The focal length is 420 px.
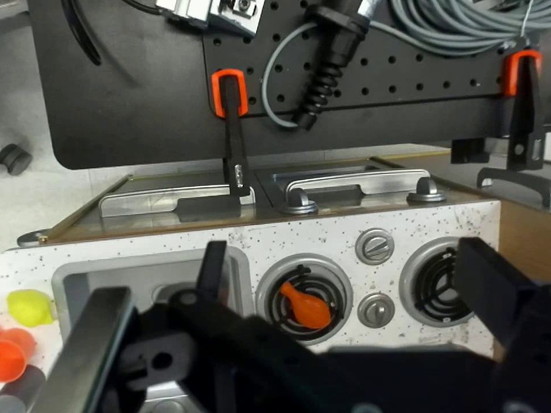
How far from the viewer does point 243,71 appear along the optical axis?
13.81 inches

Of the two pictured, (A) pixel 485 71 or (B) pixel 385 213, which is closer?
(A) pixel 485 71

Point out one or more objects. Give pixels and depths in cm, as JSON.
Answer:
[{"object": "orange cup", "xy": [3, 355], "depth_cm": 51.9}, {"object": "grey cup", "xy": [23, 386], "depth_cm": 52.3}]

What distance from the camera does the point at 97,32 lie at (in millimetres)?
335

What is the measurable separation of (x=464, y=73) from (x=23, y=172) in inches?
39.23

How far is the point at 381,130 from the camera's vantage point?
1.252ft

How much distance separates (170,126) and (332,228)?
0.264 metres

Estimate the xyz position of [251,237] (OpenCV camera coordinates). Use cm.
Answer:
(-3.1, 3.9, 54.0)

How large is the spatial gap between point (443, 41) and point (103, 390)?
36.3 centimetres

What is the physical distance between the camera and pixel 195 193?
24.75 inches

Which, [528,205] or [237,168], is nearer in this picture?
[237,168]

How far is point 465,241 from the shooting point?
0.155m

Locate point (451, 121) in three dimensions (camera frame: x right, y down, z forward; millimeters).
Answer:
(161, -78, 387)

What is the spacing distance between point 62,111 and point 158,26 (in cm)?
10.6

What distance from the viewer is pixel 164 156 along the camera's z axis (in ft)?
1.195

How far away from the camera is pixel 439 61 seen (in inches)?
14.60

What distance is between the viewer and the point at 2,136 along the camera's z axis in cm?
99.4

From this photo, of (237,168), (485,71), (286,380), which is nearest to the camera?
(286,380)
